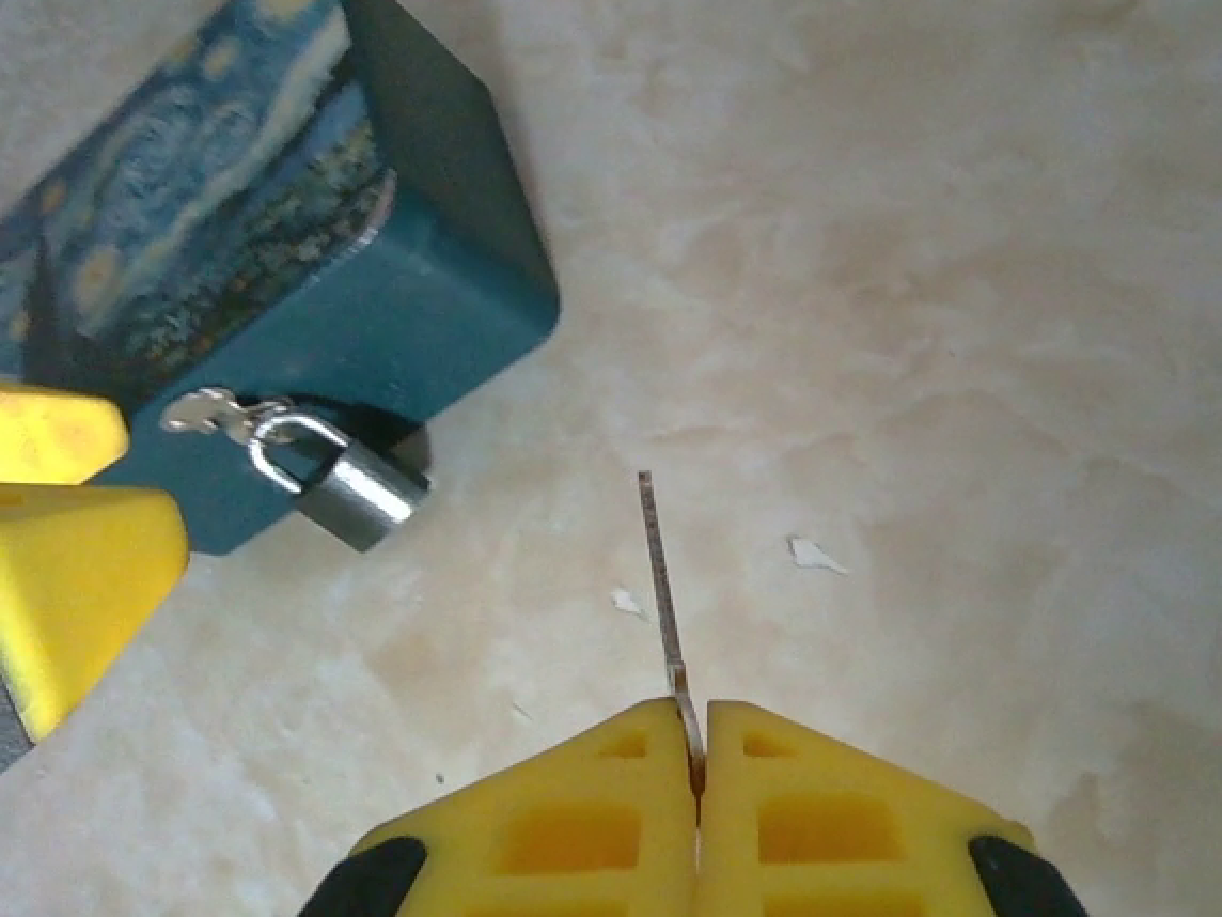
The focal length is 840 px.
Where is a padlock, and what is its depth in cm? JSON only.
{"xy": [364, 494], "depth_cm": 25.1}
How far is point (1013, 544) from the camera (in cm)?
18.3
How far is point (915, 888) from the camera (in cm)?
5.8
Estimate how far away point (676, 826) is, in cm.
6.6
